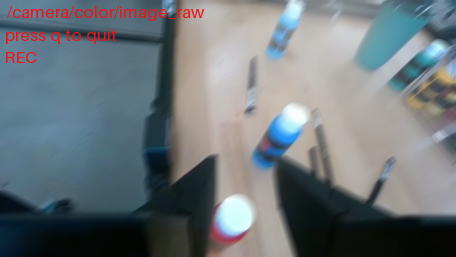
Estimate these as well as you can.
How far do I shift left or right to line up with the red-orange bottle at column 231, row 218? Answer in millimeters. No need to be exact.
8 mm left
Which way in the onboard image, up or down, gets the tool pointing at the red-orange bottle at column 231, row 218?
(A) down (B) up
(A)
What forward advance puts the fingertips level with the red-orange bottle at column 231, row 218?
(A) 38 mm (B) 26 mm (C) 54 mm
(A)
